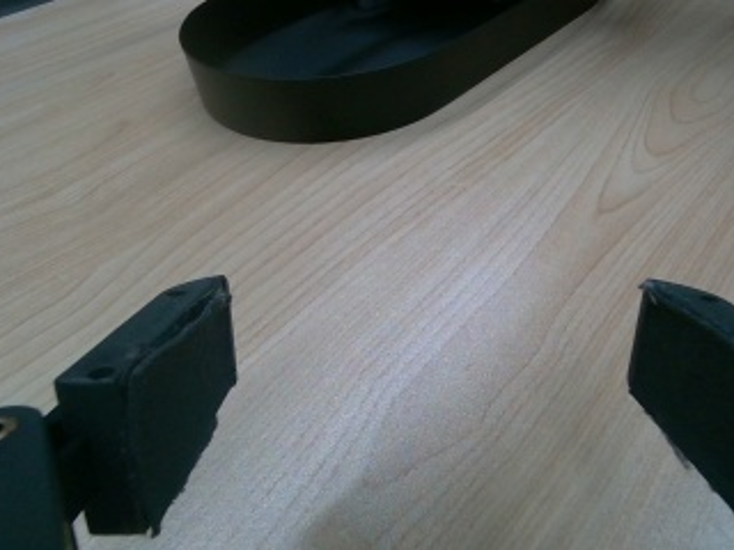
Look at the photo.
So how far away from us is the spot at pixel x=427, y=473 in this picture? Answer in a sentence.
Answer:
It's about 4.9 inches away.
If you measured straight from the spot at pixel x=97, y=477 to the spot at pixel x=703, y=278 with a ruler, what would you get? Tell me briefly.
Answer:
approx 6.7 inches
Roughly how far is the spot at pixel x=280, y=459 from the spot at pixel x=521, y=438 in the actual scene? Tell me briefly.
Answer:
2.5 inches
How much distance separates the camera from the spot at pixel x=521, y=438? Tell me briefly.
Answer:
Approximately 5.0 inches.
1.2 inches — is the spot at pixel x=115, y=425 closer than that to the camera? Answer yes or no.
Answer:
no
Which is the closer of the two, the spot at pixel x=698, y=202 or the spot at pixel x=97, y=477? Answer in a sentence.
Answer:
The spot at pixel x=97, y=477 is closer.
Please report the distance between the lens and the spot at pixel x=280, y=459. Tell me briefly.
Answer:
5.2 inches.
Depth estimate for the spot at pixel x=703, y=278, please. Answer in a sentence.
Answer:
That's 6.1 inches.
